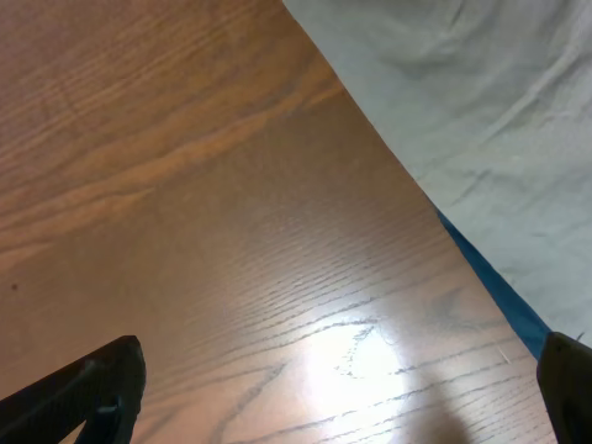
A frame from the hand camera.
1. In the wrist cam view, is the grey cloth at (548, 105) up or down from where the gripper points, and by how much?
27 millimetres up
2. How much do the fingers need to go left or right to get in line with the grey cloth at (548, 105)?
152 millimetres right
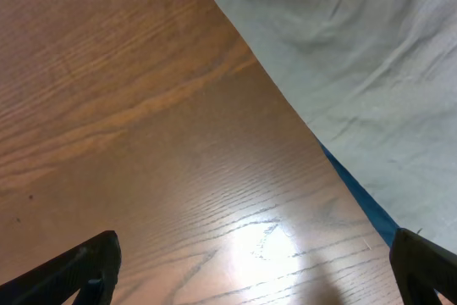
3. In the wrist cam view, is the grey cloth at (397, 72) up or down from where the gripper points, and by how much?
27 millimetres up
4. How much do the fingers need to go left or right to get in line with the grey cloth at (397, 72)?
152 millimetres right
